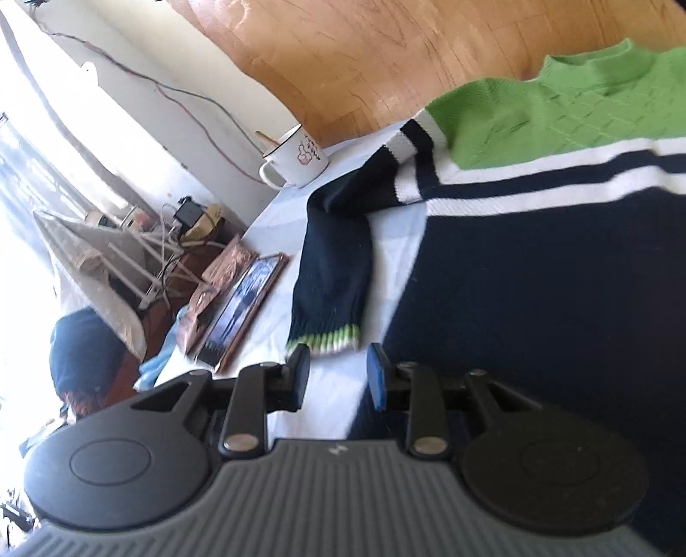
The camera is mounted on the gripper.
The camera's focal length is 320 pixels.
How much farther the surface at 414,98 is than the surface at 422,15 from the camera: 11.8 cm.
How much farther the surface at 488,39 is than the surface at 567,53 from the camera: 5.1 cm.
Of the surface at 274,285 and the surface at 497,131, the shallower in depth is the surface at 497,131.
Between the surface at 497,131 and the surface at 488,39, the distance is 18.6 cm.
The surface at 298,260 lies at roughly 33.7 cm from the camera.
The segment joining the surface at 414,98 and the surface at 422,15 has a length of 13.8 cm.
